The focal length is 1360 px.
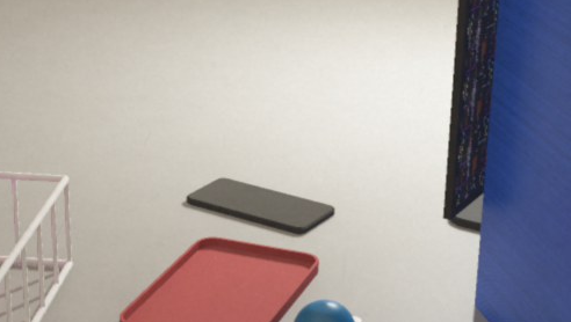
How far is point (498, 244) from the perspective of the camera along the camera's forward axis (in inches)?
48.70

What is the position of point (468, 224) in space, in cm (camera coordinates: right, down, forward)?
(19.8, 6.8, 147.0)

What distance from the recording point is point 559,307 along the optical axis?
44.02 inches

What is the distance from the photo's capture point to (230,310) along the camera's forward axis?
1.28 meters

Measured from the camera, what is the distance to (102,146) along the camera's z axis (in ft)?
5.53

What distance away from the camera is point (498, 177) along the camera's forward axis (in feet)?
4.02

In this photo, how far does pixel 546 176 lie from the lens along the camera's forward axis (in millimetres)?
1127

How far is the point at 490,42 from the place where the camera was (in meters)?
1.26

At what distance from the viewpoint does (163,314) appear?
1.27 metres

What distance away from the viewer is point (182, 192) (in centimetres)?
155.2
